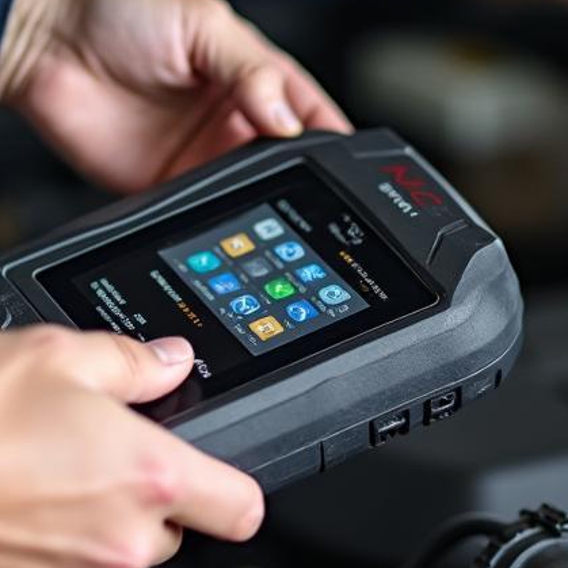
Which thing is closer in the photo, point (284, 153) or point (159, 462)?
point (159, 462)

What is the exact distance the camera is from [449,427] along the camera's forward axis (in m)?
0.87

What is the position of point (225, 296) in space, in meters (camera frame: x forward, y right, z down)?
(0.73, -0.03, 0.01)

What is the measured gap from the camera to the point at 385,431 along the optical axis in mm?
676

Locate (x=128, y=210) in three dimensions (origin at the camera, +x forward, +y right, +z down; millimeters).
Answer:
(785, -76, -36)

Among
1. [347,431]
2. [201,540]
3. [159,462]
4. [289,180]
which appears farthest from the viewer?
[201,540]

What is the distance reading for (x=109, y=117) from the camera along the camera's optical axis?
926mm

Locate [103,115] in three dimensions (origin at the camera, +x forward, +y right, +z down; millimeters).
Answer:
(924, -103, -96)

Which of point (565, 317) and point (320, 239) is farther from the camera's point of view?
point (565, 317)

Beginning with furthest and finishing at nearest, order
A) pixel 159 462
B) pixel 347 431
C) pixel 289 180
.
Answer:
pixel 289 180, pixel 347 431, pixel 159 462

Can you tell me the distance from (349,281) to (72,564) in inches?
8.4

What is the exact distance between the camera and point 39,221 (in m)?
1.29

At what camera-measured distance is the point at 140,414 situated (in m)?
0.63

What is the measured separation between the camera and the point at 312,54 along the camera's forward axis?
1.52 metres

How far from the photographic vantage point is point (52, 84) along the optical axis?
2.97 feet

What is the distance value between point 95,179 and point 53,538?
1.40ft

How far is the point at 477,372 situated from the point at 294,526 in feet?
0.73

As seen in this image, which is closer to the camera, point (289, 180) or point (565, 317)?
point (289, 180)

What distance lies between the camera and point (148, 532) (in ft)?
1.89

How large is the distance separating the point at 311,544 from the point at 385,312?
218 millimetres

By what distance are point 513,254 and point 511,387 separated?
0.45 m

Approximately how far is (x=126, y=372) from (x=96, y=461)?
0.21 feet

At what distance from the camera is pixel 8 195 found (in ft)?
4.44
